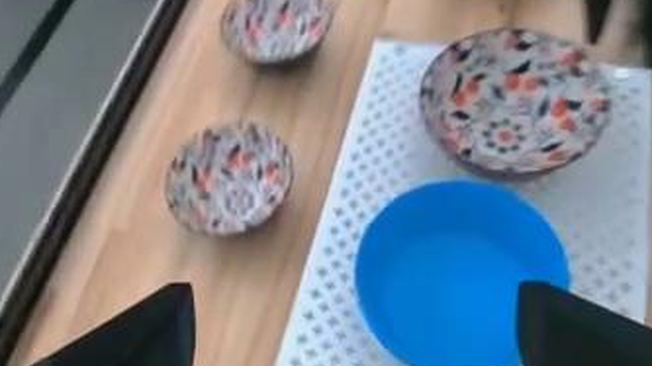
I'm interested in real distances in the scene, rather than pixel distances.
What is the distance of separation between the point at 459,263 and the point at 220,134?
0.302 meters

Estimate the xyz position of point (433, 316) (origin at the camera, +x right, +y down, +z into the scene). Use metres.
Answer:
(0.066, 0.082, 0.392)

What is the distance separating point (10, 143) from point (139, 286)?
1.524 m

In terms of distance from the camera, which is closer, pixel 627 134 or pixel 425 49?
pixel 627 134

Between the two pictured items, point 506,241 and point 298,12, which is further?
point 298,12

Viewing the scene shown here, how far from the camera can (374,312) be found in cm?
36.9

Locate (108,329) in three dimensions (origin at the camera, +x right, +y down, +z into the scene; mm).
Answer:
(-29, 20, 84)

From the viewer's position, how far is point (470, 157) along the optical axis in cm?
46.0

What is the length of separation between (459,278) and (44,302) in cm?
40.8

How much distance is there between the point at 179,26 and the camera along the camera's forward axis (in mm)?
781

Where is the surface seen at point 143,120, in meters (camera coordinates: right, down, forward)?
(-0.204, -0.070, 0.705)

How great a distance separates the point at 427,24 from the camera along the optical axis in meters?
0.730

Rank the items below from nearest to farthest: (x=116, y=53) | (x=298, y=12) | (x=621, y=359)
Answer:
(x=621, y=359), (x=298, y=12), (x=116, y=53)

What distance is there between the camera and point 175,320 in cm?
9.0

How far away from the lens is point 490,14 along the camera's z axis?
28.66 inches

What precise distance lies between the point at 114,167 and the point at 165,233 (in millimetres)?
108

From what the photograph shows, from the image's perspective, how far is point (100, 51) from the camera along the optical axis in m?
2.052

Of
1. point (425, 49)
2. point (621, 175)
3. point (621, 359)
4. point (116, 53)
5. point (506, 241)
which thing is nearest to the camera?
point (621, 359)

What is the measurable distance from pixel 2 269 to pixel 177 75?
120.3 cm

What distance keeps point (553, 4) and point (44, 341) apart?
64.0 cm

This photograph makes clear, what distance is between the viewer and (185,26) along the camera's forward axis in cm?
77.9

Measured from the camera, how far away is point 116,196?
653 mm

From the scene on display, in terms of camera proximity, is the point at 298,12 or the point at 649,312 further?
the point at 298,12
